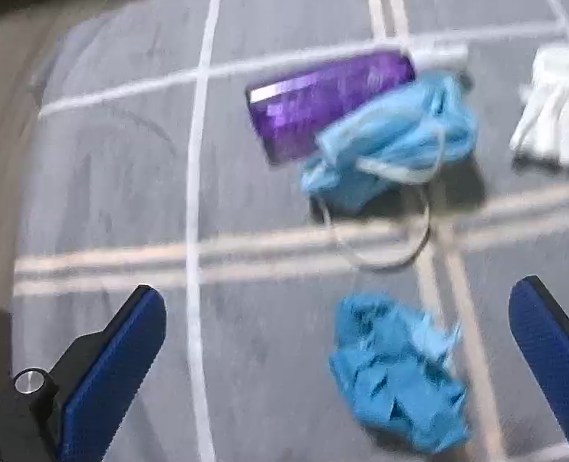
Which of the crumpled blue scrap seen at column 400, row 383 and the purple spray bottle seen at column 329, row 102 is the camera farther from?
purple spray bottle

Along the viewing direction, how far away is the blue face mask seen at column 390, row 141 (inches)?
7.9

The crumpled blue scrap seen at column 400, row 383 and the purple spray bottle seen at column 329, row 102: distance (inches)?
5.5

